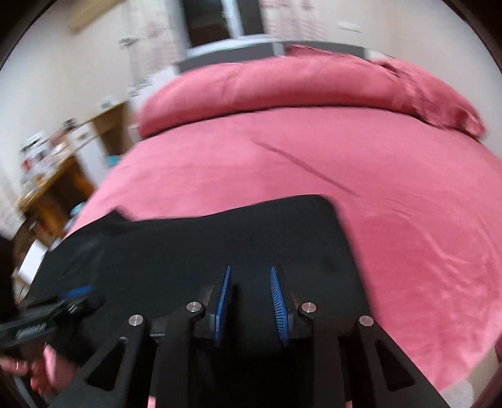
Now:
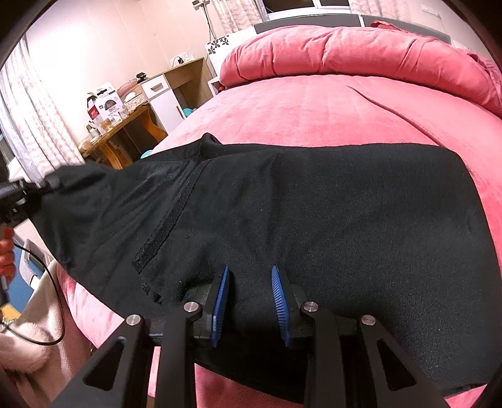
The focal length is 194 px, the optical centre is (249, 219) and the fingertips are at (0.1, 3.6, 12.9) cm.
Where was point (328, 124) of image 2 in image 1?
[214, 181]
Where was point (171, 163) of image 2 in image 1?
[91, 239]
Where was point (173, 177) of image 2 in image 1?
[93, 254]
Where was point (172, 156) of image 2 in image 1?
[91, 233]
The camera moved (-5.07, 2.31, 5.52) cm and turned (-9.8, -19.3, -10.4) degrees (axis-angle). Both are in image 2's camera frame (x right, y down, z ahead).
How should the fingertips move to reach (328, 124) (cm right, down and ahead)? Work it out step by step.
In image 1: (214, 181)
Lens distortion: too large to triangulate
Estimated depth: about 23.6 cm
Right of the camera: about 11.3 cm
Down from the camera: about -13.6 cm
Offset = (right, down, depth) - fingertips = (11.3, -13.6, 23.6) - (0.1, 3.6, 12.9) = (11.2, -17.2, 10.7) cm
Between the fingers? no
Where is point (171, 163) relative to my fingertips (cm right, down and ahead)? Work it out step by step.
In image 1: (91, 239)
Lens distortion: too large to triangulate
Estimated depth: about 24.6 cm
Right of the camera: about -10.8 cm
Down from the camera: about -7.8 cm
Offset = (right, down, depth) - fingertips = (-10.8, -7.8, 24.6) - (0.1, 3.6, 12.9) = (-10.9, -11.4, 11.7) cm
Between the fingers? no
